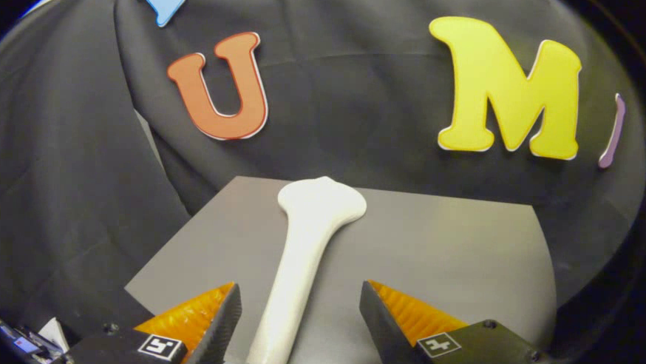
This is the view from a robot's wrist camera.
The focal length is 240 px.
How far is the grey table @ column 459, row 249 from where the picture was taken?
~0.195m

Straight-line distance, the grey table @ column 459, row 249 to the white garment steamer @ column 301, row 260?
~0.151m

Give me the depth of the white garment steamer @ column 301, row 260.
~0.181m

From the camera's point of view, which is nearer: the point at column 213, row 245 or the point at column 332, row 268?
the point at column 332, row 268

0.8m: is the point at column 460, row 89 farther than that from the camera? Write 1 for yes and 0 for no.
0

